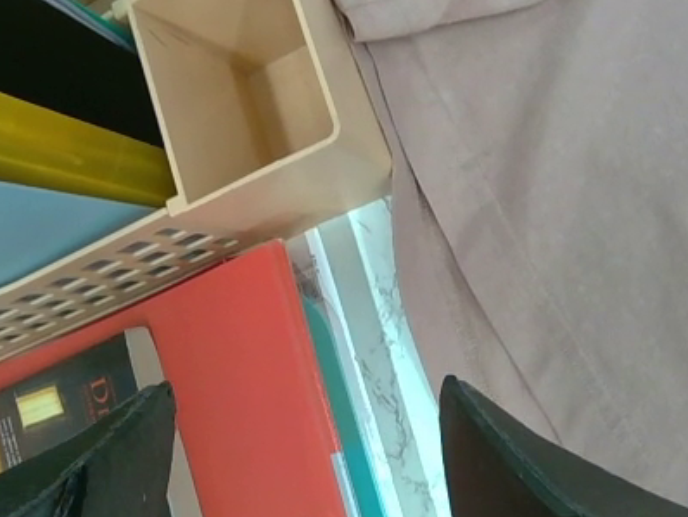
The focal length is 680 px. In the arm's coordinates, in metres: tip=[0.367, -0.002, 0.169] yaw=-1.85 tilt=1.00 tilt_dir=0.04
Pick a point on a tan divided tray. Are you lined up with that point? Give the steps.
Tan divided tray: at (273, 139)
Going straight down, the gripper lands at: (465, 372)
Offset right in the picture: about -0.086 m
Offset up in the picture: about 0.108 m
Picture right, in the arm's axes = (cos(yaw), sin(yaw)) = (cos(-1.85), sin(-1.85)) = (-0.276, -0.961)
Picture up, in the arm's axes = (-sin(yaw), cos(yaw)) = (0.961, -0.276)
Move = offset right * picture right + offset up * picture up = -0.086 * (-0.276, -0.961) + 0.108 * (0.961, -0.276) = (0.128, 0.053) m
Target = tip + move = (0.367, -0.002) + (0.128, 0.053) = (0.495, 0.051) m
Length of the move = sqrt(0.128^2 + 0.053^2) = 0.139 m
Lined up (within 0.02 m)? 0.139 >= 0.02, so no
